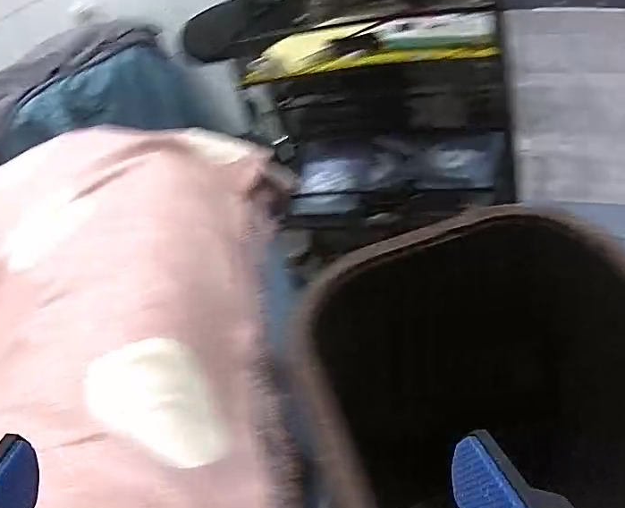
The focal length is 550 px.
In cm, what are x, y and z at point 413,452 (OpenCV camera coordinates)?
(8.8, 16.5, 44.0)

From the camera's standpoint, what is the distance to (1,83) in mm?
938

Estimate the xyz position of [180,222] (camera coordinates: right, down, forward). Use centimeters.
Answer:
(-8.5, -2.1, 34.7)

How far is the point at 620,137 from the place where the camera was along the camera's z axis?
188.4cm

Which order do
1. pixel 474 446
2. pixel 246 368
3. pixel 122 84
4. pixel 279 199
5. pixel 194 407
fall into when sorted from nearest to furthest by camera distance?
1. pixel 474 446
2. pixel 194 407
3. pixel 246 368
4. pixel 279 199
5. pixel 122 84

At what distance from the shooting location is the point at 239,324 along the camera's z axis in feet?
1.055

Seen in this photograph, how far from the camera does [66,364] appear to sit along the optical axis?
232 millimetres

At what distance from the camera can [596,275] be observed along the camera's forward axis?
315 millimetres

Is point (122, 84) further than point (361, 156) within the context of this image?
Yes

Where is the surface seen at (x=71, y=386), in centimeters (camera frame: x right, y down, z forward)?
(-10.4, 5.7, 21.8)

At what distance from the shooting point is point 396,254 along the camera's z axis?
1.130 ft

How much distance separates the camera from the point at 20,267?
33.0cm

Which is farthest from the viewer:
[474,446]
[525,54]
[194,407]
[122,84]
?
[525,54]

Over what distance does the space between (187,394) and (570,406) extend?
11.73 inches

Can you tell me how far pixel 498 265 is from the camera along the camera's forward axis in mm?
360

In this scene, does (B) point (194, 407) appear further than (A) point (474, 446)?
Yes

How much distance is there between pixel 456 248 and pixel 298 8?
0.530 m

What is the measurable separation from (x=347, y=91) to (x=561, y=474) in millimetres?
598

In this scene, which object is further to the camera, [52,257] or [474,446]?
[52,257]

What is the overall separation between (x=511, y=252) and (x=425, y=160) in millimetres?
445

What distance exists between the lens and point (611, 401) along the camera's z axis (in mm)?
327

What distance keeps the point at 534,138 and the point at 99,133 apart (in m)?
1.879

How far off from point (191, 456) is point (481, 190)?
0.612 meters
